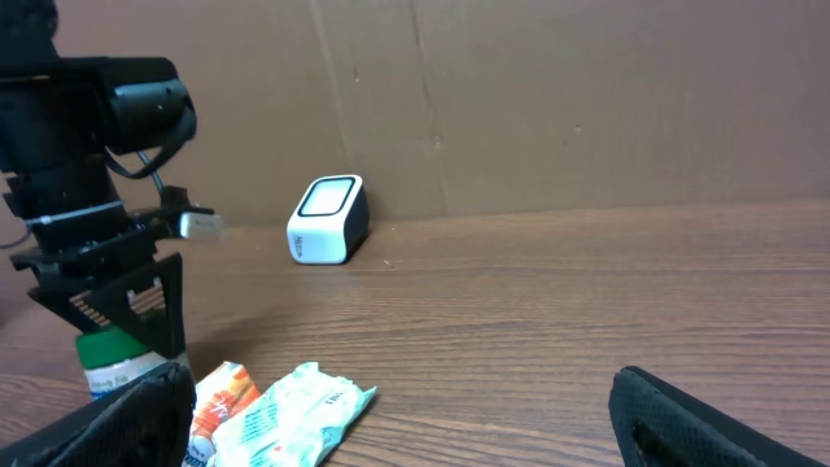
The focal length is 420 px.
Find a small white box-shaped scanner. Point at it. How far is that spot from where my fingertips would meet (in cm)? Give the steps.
Where the fingertips would meet: at (410, 386), depth: about 9.5 cm
Small white box-shaped scanner: at (327, 228), depth: about 56.1 cm
Forward = object depth - fingertip depth = 56.1 - 9.5 = 46.6 cm
Right of the fingertips: about -11.1 cm
Down from the fingertips: about -3.8 cm
Straight-line distance = sqrt(forward^2 + right^2 + down^2) = sqrt(46.6^2 + (-11.1)^2 + (-3.8)^2) = 48.1 cm
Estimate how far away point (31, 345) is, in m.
0.528
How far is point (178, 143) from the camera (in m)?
0.340
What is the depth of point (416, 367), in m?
0.369
